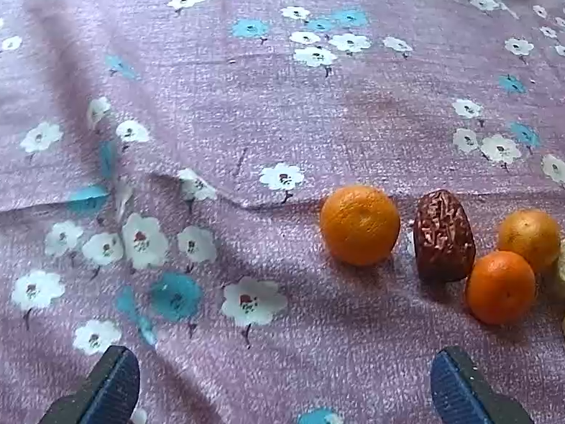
For the date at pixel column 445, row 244 to come late in a sideways sweep across the picture, which side should the sweep start on, right or left? Answer: left
Where should a text box go to avoid covering the date, left or right? Answer: left
